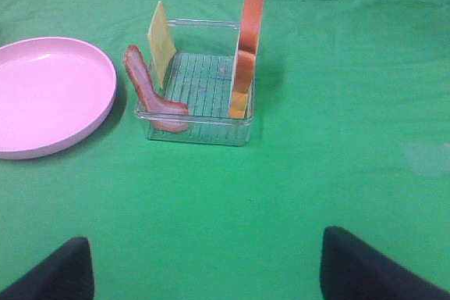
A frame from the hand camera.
tool tip to the strip at 154,103: 35 cm.
